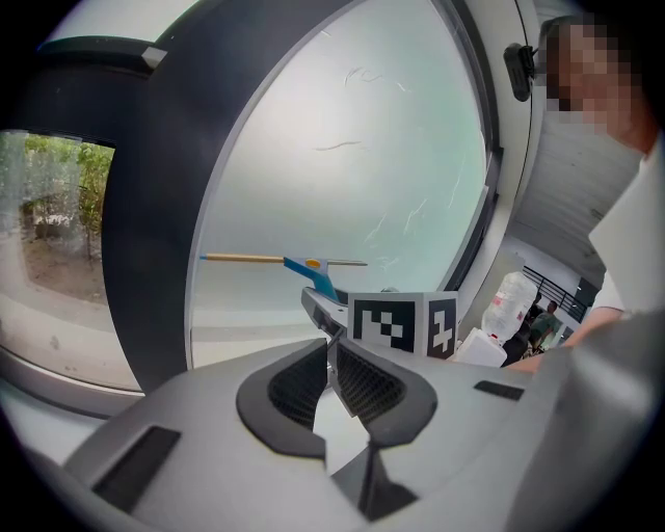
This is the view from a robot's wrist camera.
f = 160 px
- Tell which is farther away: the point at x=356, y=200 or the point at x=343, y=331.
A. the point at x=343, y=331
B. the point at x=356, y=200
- B
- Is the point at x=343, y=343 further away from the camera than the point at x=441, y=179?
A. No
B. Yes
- A
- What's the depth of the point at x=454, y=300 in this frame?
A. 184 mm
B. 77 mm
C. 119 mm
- C
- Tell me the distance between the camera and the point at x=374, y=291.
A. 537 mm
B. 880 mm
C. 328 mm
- A
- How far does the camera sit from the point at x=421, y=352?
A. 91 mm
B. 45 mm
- A
